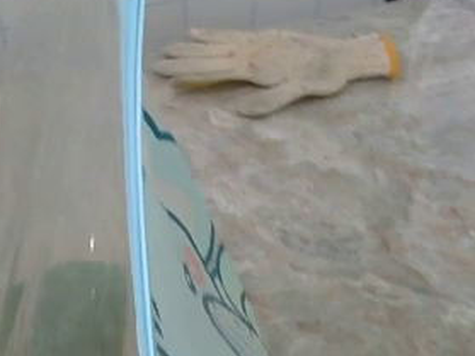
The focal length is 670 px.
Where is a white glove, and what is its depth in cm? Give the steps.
Location: (293, 65)
Opposite edges: (155, 71), (397, 76)
Size in pixels = sqrt((397 - 155)**2 + (76 - 71)**2) = 242 px
Actual size ~ 23.7 cm
Depth = focal length * actual size / size in pixels = 670 * 23.7 / 242 = 65.6 cm
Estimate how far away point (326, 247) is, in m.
0.49
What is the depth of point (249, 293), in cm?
46.5
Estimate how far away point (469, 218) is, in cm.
50.2
